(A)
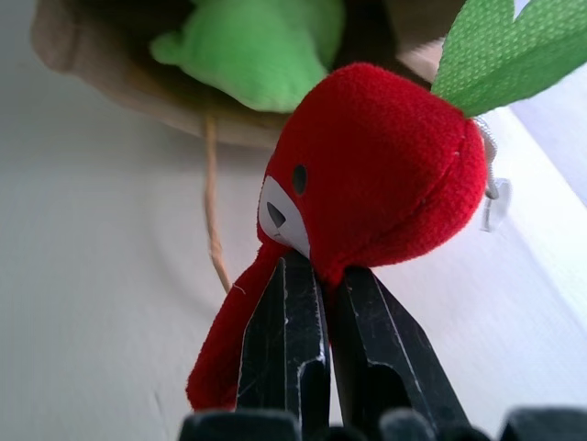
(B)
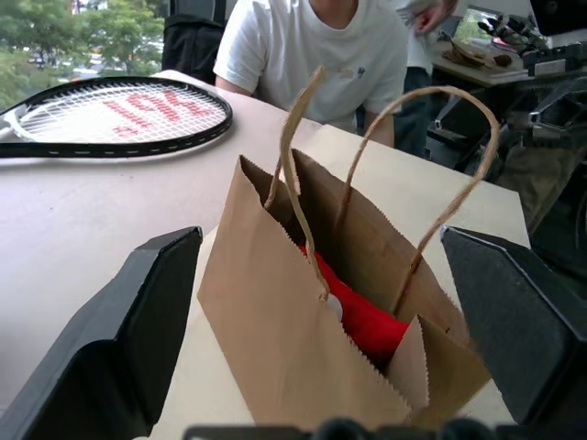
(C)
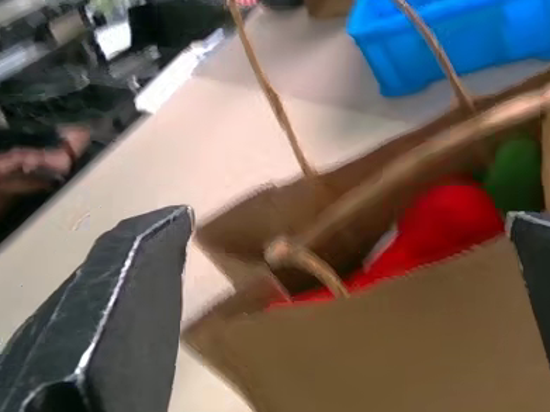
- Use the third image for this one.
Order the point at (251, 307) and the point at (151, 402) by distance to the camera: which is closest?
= point at (151, 402)
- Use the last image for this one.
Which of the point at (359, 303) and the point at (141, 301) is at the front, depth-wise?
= point at (141, 301)
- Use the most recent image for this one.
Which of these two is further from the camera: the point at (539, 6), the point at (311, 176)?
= point at (539, 6)
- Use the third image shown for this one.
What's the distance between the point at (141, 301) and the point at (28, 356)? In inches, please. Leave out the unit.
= 0.6
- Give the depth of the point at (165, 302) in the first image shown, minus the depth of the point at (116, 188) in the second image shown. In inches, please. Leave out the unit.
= -10.7
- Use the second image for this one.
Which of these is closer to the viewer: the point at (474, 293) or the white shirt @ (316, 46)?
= point at (474, 293)
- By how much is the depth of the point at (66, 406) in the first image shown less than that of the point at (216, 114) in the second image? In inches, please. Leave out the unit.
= 19.7
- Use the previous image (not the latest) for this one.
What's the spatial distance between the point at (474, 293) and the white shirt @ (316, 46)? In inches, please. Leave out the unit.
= 34.7
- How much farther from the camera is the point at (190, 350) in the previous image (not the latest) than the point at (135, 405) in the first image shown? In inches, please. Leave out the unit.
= 5.7
